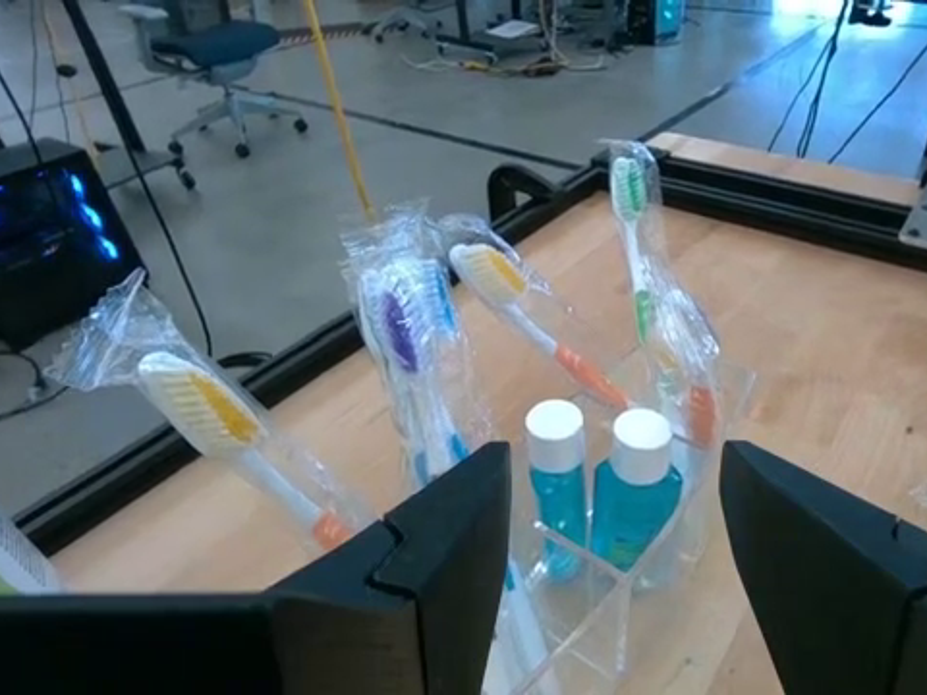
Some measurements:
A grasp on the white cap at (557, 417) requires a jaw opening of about 2.2 cm.
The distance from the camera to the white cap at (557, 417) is 24.1 cm.
